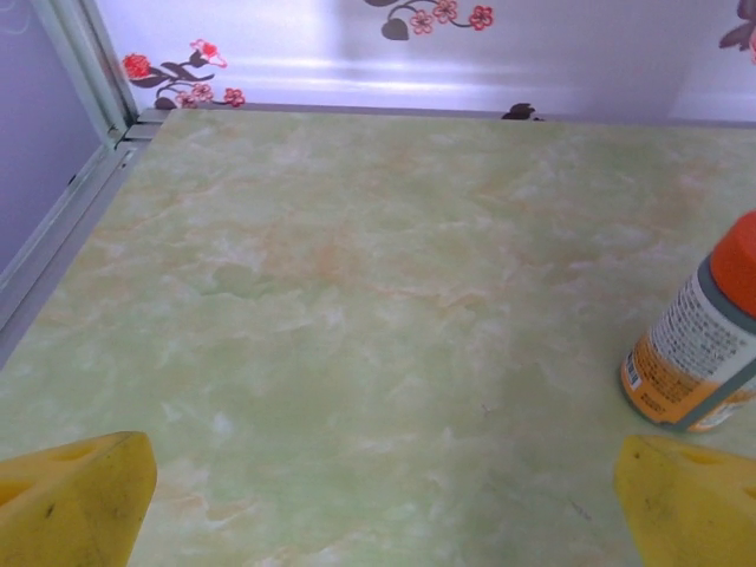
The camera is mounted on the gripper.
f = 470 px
Gripper needs to go left or right to reach the orange-capped bottle @ (x=697, y=353)?
(A) right
(B) left
(A) right
Project the fingertip-to-orange-capped bottle @ (x=697, y=353) vector onto the approach axis: how long is it?
(A) 20.8 centimetres
(B) 45.7 centimetres
(C) 4.3 centimetres
(D) 9.5 centimetres
(D) 9.5 centimetres
